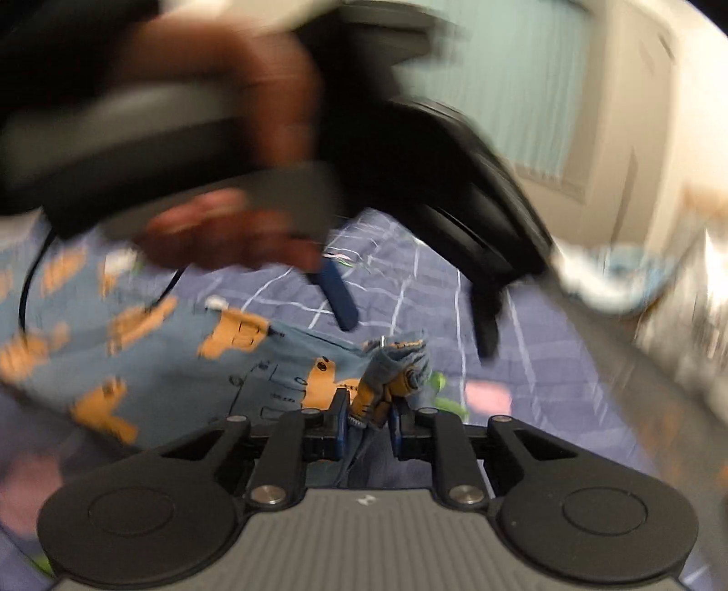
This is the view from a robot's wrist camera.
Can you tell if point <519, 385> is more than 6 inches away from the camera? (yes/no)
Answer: Yes.
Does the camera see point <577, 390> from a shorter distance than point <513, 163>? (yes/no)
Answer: Yes.
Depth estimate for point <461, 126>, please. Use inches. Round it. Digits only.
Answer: 4
